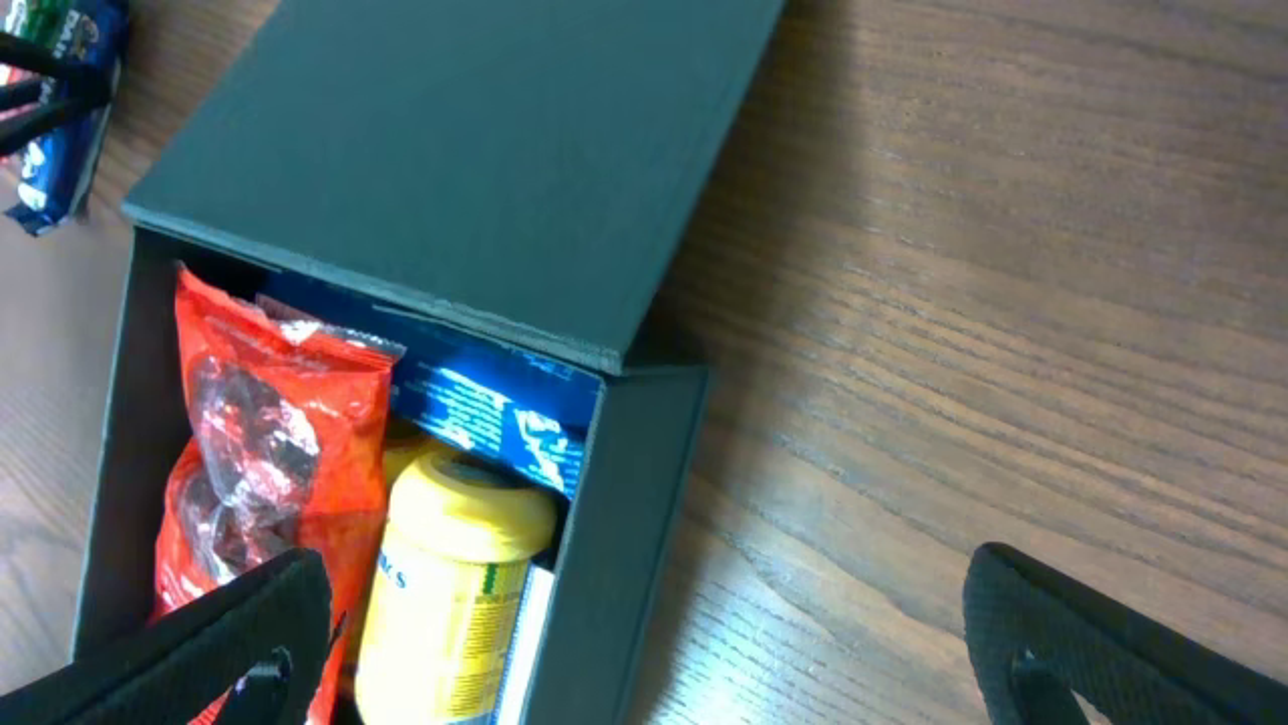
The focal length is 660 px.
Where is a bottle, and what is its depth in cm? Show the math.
Pixel: (471, 520)
Endpoints: (376, 581), (516, 610)
Size in the image = sqrt((516 - 376)^2 + (610 - 581)^2) = 143 px
Physical size: about 4.8 cm
Depth = focal length * physical size / size in the image = 660 * 4.8 / 143 = 22.2 cm
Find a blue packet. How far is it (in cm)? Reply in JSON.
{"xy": [61, 154], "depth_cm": 35.4}
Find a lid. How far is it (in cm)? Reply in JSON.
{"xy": [445, 152], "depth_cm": 19.7}
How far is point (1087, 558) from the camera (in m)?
0.19
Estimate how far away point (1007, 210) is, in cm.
19.2
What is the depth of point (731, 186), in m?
0.23
